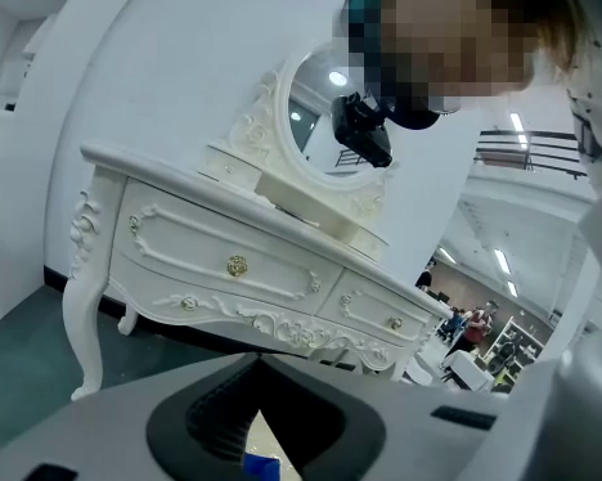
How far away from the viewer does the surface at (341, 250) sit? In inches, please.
13.3 in.

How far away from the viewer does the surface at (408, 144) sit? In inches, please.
31.8 in.

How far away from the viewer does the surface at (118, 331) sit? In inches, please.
22.1 in.

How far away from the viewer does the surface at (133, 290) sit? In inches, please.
9.2 in.

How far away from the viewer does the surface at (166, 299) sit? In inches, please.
9.9 in.

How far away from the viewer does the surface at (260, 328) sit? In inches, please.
13.5 in.

